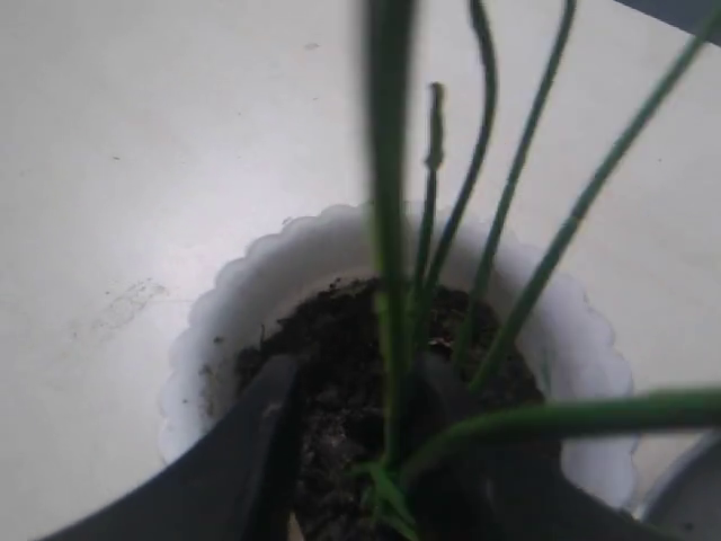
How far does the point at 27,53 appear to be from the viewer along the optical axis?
406 mm

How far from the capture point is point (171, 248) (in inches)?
11.24

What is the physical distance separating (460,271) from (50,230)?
0.230 m

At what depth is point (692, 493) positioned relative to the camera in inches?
7.49

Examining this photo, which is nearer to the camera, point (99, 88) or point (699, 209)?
point (699, 209)

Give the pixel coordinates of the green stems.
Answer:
(389, 282)

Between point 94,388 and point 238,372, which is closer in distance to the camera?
point 238,372

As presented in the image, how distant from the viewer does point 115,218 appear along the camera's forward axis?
301mm

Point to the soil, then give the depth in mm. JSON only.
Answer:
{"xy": [334, 337], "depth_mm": 182}

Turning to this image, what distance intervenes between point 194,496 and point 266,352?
10.8 centimetres

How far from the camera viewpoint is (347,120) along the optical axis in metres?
0.339

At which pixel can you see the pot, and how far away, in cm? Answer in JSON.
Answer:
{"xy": [242, 294], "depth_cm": 17.3}

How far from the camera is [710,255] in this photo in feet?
0.868

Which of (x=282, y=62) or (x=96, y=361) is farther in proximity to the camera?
(x=282, y=62)

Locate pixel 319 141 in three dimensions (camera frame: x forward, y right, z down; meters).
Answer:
(0.330, -0.024, -0.062)

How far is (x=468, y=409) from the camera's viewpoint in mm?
92

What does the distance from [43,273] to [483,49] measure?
0.298 m

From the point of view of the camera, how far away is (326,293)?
7.39 inches

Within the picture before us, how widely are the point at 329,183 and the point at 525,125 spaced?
0.121 meters

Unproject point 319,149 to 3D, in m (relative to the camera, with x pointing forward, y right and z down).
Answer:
(0.325, -0.023, -0.056)
